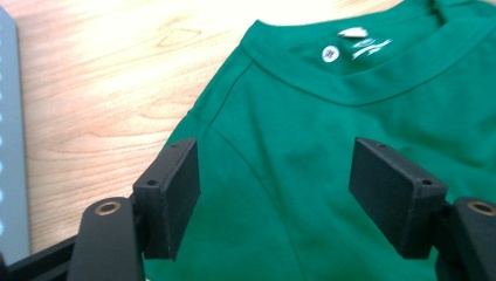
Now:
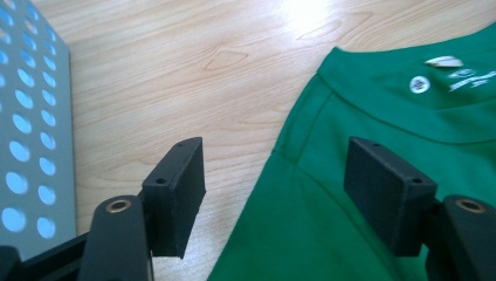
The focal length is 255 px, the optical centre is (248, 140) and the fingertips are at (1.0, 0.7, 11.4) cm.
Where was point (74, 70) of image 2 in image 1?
[22, 46]
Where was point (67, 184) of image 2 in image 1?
[17, 157]
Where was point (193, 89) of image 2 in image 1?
[146, 65]
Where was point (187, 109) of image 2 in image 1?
[140, 84]
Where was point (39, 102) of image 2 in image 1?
out of view
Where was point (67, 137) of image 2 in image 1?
[16, 113]
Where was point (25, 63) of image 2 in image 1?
out of view
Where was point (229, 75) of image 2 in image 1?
[182, 51]
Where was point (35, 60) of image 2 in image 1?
out of view
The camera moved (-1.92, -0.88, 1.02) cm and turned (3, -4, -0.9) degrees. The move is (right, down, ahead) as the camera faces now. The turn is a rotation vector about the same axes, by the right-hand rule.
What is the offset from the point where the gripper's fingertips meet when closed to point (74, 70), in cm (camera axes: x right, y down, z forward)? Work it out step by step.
Same point in image 1: (22, 46)
Lens distortion: small
With the camera's turn undone = (22, 46) rotated by (-3, 4, 0.9) degrees = (57, 62)
Disparity in x = 57 - 74 = -17 px
Pixels from centre = 57 - 248 = -191 px
Depth = (focal length * move right - pixels from centre * move ahead) / disparity = (255 * (-1.92) - (-191) * 1.02) / (-17) = (-489.6 - (-194.82)) / (-17) = -294.78 / (-17) = 17.3 cm
Right of the camera = (x - centre x) * depth / focal length = (74 - 248) * 17.3 / 255 = -11.8 cm
Down from the camera = (y - centre y) * depth / focal length = (70 - 140) * 17.3 / 255 = -4.7 cm
From the fingertips = (right, down, depth) - fingertips = (-11.8, -4.7, 17.3) - (1.0, 0.7, 11.4) = (-12.8, -5.4, 5.9) cm
Between the fingers? no
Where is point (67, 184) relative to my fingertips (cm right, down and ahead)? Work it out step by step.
Same point in image 1: (17, 157)
Lens distortion: small
With the camera's turn undone = (17, 157) rotated by (-3, 4, 0.9) degrees = (46, 166)
Disparity in x = 46 - 67 = -21 px
Pixels from centre = 46 - 248 = -202 px
Depth = (focal length * move right - pixels from centre * move ahead) / disparity = (255 * (-1.92) - (-202) * 1.02) / (-21) = (-489.6 - (-206.04)) / (-21) = -283.56 / (-21) = 13.5 cm
Right of the camera = (x - centre x) * depth / focal length = (67 - 248) * 13.5 / 255 = -9.6 cm
Down from the camera = (y - centre y) * depth / focal length = (184 - 140) * 13.5 / 255 = 2.3 cm
From the fingertips = (right, down, depth) - fingertips = (-9.6, 2.3, 13.5) - (1.0, 0.7, 11.4) = (-10.6, 1.6, 2.1) cm
Between the fingers? no
